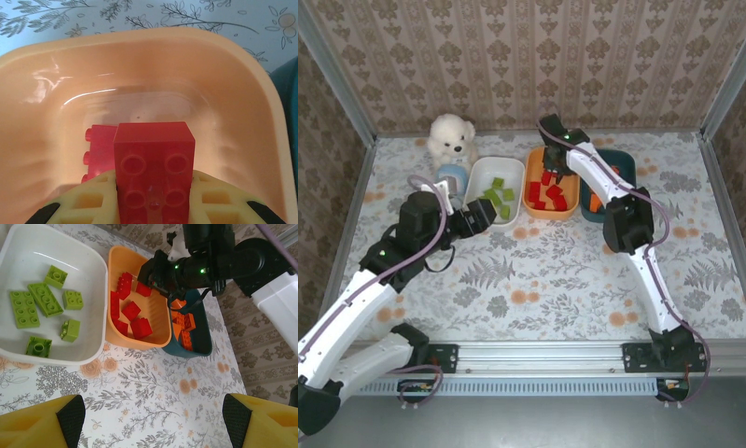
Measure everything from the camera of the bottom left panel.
> Which is the far one, the light green bricks @ [44, 298] or the orange bricks @ [184, 329]?
orange bricks
> how much further back is the surface at [258, 331] compared to the table @ [153, 378]
I need it in centimeters.
31.0
> Which is farther out, the surface at [223, 246] or the surface at [160, 389]?
surface at [160, 389]
